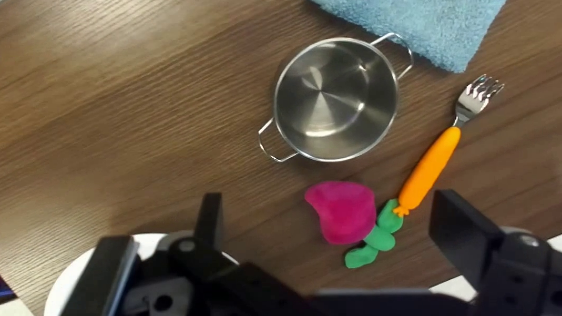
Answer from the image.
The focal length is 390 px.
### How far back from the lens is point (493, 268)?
9.8 cm.

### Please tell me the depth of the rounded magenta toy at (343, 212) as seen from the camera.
35.6 cm.

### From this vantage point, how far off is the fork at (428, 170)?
39.0 cm.

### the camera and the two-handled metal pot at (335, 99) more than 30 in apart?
No.

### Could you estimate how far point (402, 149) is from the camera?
39.1 cm.

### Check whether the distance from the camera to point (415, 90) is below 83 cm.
Yes.

